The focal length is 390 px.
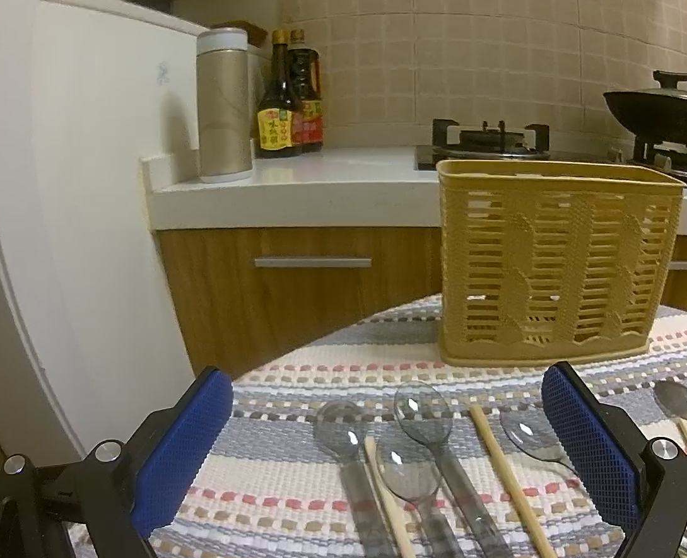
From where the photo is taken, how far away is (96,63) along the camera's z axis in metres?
0.317

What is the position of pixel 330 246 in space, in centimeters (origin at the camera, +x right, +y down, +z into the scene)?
(-1.4, -3.7, 44.0)

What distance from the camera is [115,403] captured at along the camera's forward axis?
1.271ft

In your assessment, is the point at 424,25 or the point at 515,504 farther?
the point at 424,25

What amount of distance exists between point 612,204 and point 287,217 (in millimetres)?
326

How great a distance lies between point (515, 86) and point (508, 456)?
2.972ft

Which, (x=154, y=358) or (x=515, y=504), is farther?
(x=154, y=358)

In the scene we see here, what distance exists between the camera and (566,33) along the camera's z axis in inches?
28.24

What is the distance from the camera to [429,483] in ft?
0.612

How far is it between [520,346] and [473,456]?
3.86 inches

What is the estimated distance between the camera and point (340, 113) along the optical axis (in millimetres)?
914

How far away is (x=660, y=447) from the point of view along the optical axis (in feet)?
0.183

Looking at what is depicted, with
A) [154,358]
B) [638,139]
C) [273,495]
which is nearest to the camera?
[273,495]

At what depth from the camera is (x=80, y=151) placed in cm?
32.5

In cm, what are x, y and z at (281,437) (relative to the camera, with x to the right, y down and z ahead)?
(-4.1, 10.1, 23.2)

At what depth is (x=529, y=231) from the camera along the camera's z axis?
22.2 cm

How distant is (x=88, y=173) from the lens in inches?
13.47

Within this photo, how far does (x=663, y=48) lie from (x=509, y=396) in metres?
1.125

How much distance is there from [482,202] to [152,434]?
212 millimetres

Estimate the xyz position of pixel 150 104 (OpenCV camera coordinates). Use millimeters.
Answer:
(-262, -224, 430)

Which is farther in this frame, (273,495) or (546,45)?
(546,45)

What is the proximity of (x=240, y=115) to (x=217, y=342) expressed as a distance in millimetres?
311

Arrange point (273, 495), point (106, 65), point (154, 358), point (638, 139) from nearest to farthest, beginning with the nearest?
1. point (273, 495)
2. point (106, 65)
3. point (154, 358)
4. point (638, 139)
